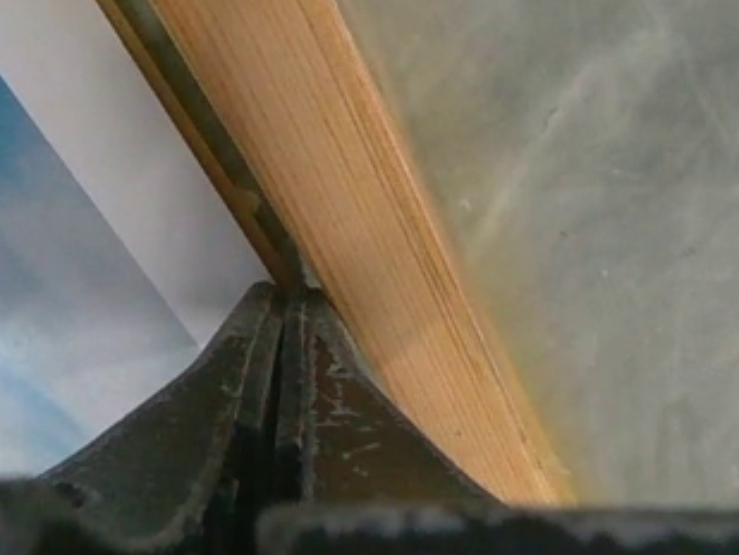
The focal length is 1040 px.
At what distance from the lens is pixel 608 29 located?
15.0cm

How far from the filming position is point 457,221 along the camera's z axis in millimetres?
159

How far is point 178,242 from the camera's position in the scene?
0.137 metres

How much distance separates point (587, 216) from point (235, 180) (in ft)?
0.205

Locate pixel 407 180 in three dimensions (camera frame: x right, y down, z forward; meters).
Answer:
(0.005, -0.013, 0.139)

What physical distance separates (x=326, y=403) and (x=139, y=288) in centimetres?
5.2

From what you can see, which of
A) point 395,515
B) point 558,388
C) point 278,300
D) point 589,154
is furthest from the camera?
point 558,388

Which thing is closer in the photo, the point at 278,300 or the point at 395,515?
the point at 395,515

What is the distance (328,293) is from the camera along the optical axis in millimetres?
140

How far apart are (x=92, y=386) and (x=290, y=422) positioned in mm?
64

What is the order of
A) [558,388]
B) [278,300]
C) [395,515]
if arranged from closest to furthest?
[395,515] → [278,300] → [558,388]

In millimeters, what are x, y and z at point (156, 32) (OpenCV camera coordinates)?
(-25, -29, 120)

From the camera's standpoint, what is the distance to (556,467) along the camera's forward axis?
0.195m

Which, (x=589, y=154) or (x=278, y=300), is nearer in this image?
(x=278, y=300)

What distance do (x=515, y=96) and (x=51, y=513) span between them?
12.4 centimetres

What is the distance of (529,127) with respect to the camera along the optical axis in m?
0.155

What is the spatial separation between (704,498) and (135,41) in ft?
0.505

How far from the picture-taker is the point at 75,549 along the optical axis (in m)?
0.038

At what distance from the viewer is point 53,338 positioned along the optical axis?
142 millimetres

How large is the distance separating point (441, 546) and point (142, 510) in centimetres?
4.4

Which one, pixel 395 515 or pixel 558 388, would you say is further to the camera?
pixel 558 388

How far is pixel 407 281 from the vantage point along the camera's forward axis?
14.4cm

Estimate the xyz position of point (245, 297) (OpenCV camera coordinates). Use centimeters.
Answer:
(-1.6, 0.2, 13.5)
